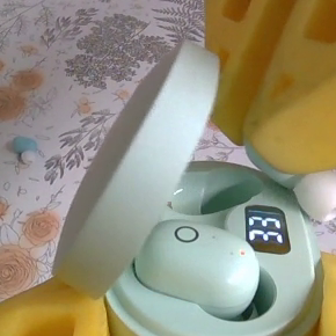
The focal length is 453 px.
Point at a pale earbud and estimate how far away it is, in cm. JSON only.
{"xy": [321, 192], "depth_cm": 9.3}
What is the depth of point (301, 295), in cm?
7.3
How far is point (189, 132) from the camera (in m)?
0.067
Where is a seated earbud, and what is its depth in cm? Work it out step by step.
Pixel: (195, 263)
Endpoints: (184, 301), (215, 227)
Size in the image = √((215 − 184)² + (301 − 227)²) = 80 px
Real size ≈ 1.3 cm
Depth = focal length × real size / size in the image = 453 × 1.3 / 80 = 7.4 cm
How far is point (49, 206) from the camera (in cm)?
36.9
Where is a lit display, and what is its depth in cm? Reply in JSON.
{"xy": [262, 228], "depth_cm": 8.7}
